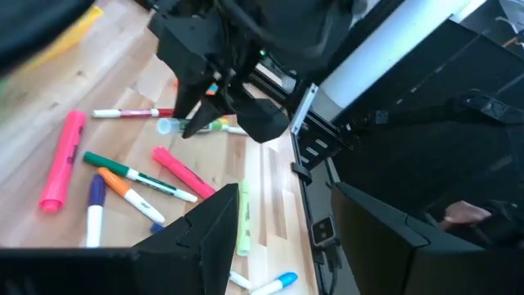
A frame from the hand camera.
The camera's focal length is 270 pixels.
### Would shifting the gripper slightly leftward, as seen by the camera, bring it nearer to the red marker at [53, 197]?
yes

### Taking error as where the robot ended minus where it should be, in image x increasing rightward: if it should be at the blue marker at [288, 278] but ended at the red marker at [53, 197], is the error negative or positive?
negative

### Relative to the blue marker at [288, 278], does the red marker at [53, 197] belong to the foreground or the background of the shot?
the foreground

